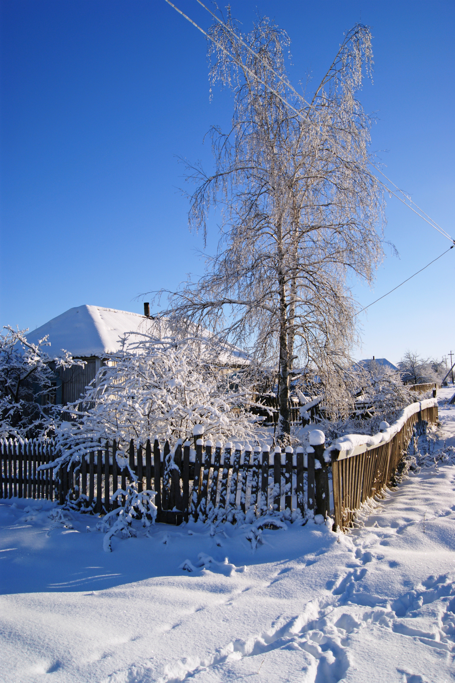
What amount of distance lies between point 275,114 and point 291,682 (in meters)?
8.91

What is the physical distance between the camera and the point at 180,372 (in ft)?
21.3

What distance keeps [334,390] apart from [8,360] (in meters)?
10.9

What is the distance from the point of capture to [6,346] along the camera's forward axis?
13.0 metres

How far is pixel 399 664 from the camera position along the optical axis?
7.56 feet

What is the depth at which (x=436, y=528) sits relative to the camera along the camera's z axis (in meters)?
4.55

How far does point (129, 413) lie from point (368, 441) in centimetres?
364

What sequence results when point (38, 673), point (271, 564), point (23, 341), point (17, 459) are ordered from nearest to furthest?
point (38, 673)
point (271, 564)
point (17, 459)
point (23, 341)

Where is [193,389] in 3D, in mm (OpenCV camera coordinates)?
(-575, 799, 6406)

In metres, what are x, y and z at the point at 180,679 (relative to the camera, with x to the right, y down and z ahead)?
(-0.27, 1.98, 2.24)

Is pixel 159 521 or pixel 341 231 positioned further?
pixel 341 231

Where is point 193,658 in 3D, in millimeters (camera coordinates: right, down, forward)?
(-216, 1996, 2408)

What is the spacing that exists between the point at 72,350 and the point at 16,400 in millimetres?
2616

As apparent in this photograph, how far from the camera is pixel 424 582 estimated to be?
3.29m

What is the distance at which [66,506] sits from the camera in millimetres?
5816

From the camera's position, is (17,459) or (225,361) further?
(225,361)

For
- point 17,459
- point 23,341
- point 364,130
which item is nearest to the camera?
point 17,459

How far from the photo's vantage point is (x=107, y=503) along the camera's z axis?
18.0ft

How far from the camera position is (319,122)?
7.95m

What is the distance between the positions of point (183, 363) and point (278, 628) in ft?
14.7

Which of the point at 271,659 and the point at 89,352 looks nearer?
the point at 271,659

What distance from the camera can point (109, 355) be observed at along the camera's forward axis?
741 centimetres

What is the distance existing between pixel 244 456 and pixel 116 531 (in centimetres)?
178
